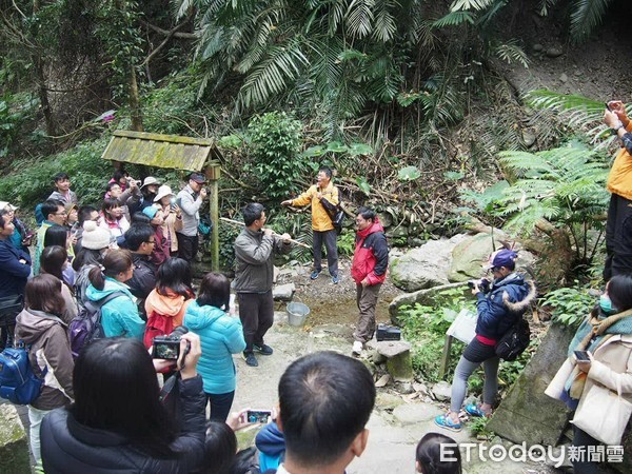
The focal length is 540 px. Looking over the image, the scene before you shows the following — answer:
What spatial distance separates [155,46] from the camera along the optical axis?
14367 millimetres

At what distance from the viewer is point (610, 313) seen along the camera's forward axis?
3264 millimetres

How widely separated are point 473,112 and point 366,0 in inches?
118

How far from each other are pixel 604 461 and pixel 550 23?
10.7 metres

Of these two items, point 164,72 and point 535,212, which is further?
point 164,72

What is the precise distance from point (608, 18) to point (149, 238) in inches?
443

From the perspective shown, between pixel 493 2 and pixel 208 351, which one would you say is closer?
pixel 208 351

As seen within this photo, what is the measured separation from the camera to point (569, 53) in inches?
454

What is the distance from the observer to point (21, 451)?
2766 millimetres

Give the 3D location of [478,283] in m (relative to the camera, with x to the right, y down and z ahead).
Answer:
(1.38, 0.40, 4.55)

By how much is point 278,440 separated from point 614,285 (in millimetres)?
2224

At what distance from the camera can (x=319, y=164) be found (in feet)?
31.7

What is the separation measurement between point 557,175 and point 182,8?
8903 millimetres

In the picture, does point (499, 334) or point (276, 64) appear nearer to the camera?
point (499, 334)

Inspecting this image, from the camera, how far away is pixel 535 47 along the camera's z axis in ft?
37.9

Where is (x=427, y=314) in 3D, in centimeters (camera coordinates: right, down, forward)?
(133, 92, 642)

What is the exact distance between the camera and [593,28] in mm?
11188

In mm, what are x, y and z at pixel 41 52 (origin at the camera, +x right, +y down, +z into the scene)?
(-6172, -4158, 12094)

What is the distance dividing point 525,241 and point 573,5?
6085 millimetres

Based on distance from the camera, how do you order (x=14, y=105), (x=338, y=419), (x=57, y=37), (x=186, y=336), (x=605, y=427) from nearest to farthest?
(x=338, y=419) → (x=186, y=336) → (x=605, y=427) → (x=57, y=37) → (x=14, y=105)

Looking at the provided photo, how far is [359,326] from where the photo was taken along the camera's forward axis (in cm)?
619

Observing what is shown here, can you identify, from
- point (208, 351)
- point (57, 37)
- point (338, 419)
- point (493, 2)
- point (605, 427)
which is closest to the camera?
point (338, 419)

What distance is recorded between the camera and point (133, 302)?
379 centimetres
